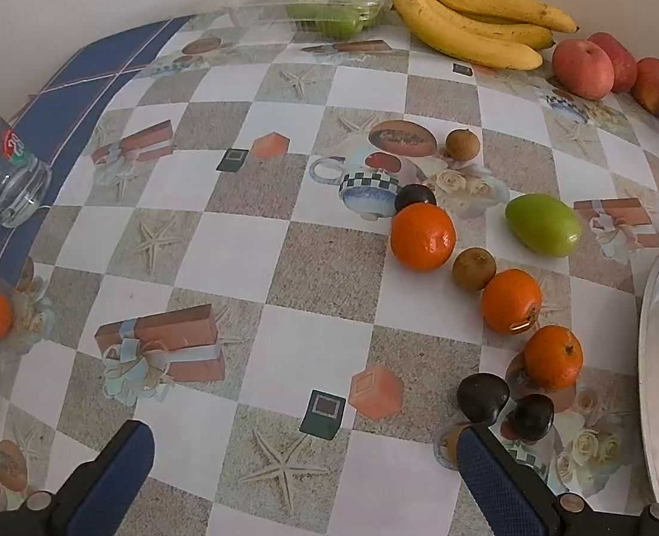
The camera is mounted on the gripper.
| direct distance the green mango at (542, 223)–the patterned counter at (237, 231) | 203 millimetres |
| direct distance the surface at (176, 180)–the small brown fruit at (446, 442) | 271 millimetres |
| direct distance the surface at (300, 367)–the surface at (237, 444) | 57 millimetres |
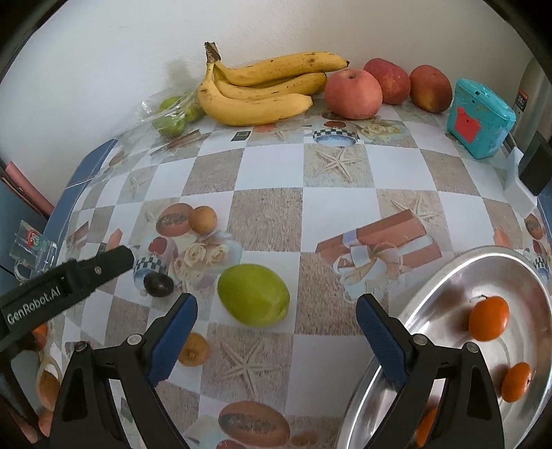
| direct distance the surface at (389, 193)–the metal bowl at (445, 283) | 96 millimetres |
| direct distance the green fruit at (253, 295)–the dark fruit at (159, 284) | 91 millimetres |
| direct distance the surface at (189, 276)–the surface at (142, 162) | 232 millimetres |
